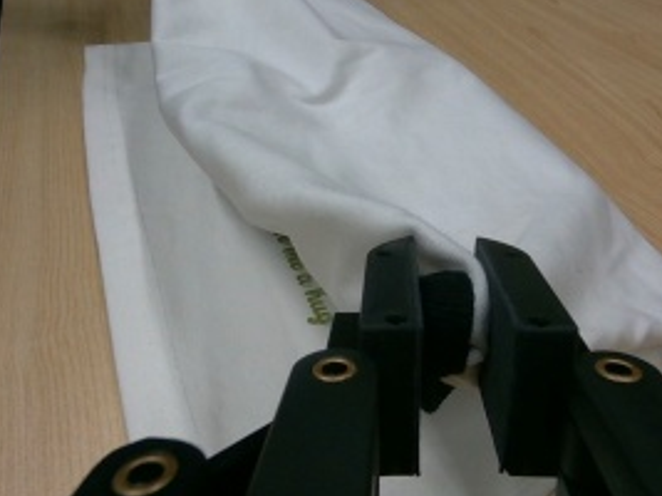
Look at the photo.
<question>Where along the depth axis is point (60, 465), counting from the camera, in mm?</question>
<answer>167 millimetres</answer>
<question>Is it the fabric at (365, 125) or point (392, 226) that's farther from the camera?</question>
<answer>The fabric at (365, 125)</answer>
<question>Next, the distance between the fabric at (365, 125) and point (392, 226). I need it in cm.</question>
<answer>8.4 centimetres</answer>
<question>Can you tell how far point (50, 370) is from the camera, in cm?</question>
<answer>19.1 centimetres</answer>
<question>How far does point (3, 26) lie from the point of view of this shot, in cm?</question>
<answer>41.4 centimetres</answer>
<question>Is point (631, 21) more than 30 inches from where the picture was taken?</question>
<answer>Nope</answer>
